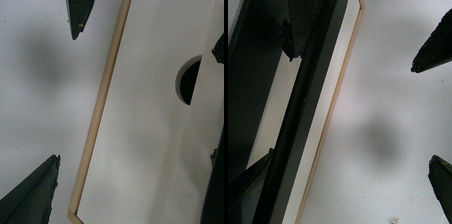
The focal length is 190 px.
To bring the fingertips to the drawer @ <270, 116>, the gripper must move 5.2 centimeters to the left, 0.5 centimeters up and 3.1 centimeters forward.
